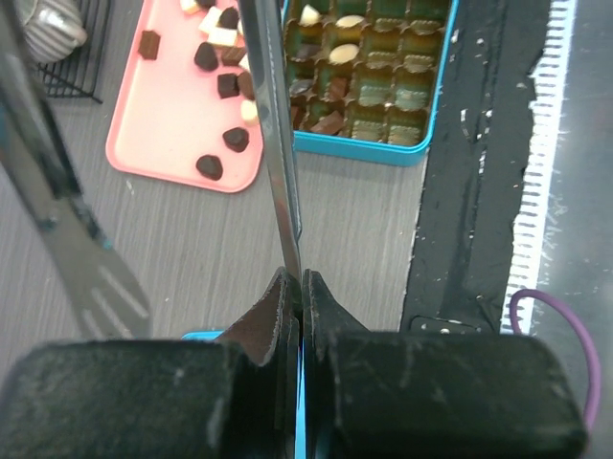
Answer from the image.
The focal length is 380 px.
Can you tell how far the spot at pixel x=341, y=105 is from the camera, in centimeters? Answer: 42.9 centimeters
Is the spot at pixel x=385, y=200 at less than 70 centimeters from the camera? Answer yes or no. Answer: yes
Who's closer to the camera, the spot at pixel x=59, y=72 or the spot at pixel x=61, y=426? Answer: the spot at pixel x=61, y=426
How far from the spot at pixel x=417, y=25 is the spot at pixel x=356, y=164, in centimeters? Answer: 17.1 centimeters
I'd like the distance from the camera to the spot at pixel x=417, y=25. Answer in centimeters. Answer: 42.3 centimeters
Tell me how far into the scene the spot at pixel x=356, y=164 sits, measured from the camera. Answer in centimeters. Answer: 43.8 centimeters
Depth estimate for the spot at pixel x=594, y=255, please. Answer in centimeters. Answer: 37.8 centimeters
